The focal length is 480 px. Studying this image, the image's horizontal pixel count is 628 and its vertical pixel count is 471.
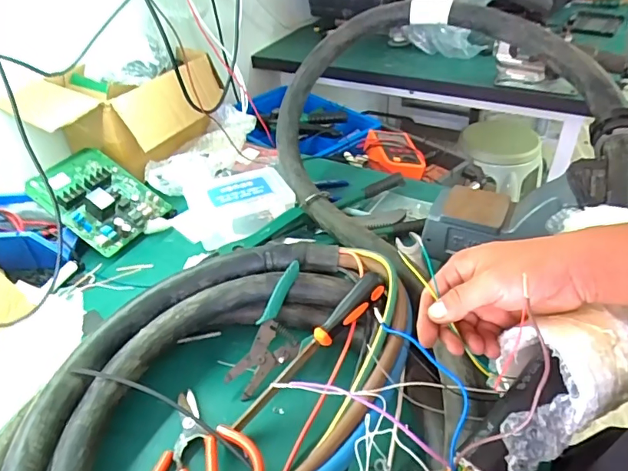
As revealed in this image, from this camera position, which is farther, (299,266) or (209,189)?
(209,189)

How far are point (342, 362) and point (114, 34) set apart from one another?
0.811m

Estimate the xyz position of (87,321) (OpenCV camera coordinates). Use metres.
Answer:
(-0.326, 0.123, 0.693)

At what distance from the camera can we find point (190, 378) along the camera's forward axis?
0.613 meters

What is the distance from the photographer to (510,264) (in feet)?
1.200

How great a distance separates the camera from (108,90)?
944 millimetres

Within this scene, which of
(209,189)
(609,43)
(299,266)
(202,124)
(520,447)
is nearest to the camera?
(520,447)

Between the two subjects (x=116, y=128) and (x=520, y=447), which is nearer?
(x=520, y=447)

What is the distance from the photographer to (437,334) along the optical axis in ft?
1.324

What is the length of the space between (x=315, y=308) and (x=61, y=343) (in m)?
0.353

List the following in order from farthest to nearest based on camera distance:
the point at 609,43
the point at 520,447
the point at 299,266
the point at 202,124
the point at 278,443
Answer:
the point at 609,43 → the point at 202,124 → the point at 299,266 → the point at 278,443 → the point at 520,447

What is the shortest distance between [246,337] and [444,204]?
31.5 centimetres

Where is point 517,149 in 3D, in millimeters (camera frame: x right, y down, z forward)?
(932, -391, 2207)

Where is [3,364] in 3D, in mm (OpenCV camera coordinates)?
(-393, 164, 611)

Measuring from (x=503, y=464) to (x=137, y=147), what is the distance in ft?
2.721

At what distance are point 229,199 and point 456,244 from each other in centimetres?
37.5

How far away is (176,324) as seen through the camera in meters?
0.595

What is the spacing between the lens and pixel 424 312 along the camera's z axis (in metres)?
0.411

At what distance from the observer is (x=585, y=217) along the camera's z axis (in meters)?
0.472

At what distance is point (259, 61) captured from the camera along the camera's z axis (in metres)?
1.574

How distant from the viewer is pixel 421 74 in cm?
132.4

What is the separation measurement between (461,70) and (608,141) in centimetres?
85.7

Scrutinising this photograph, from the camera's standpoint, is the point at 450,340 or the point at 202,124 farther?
the point at 202,124
